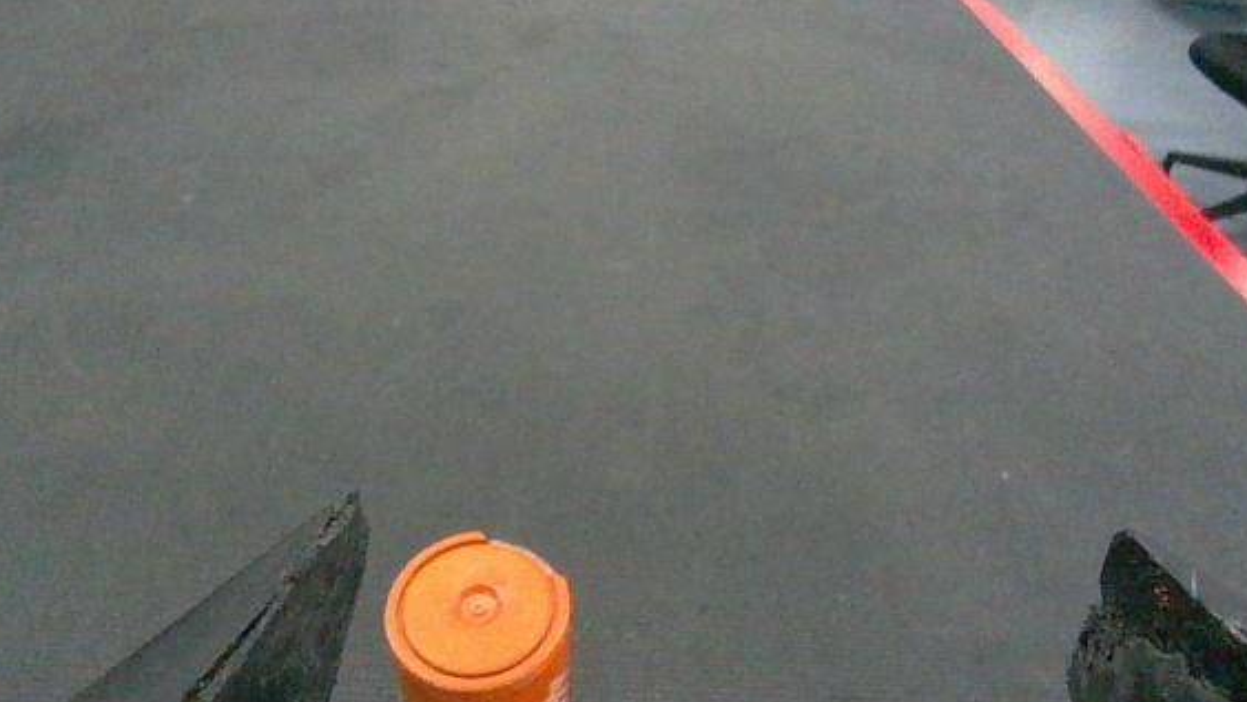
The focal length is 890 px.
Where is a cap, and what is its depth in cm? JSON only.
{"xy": [481, 678], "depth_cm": 20.6}
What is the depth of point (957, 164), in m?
0.637
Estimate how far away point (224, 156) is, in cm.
57.2
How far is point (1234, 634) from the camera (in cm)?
7.7
